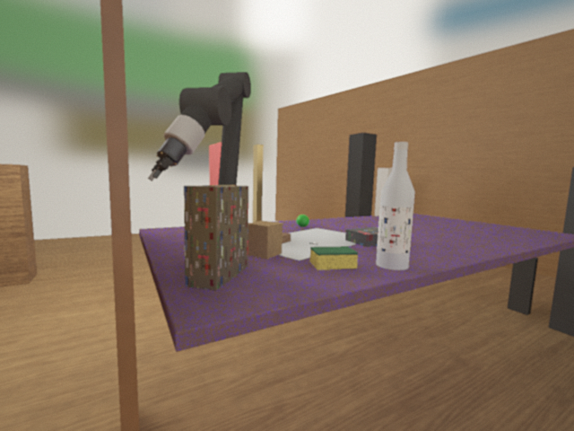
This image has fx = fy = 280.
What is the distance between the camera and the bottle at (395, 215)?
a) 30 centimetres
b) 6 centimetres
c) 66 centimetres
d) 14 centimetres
c

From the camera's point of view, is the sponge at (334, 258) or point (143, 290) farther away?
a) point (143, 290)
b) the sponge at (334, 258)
a

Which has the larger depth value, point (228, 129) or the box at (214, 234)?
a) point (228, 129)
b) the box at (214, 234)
a

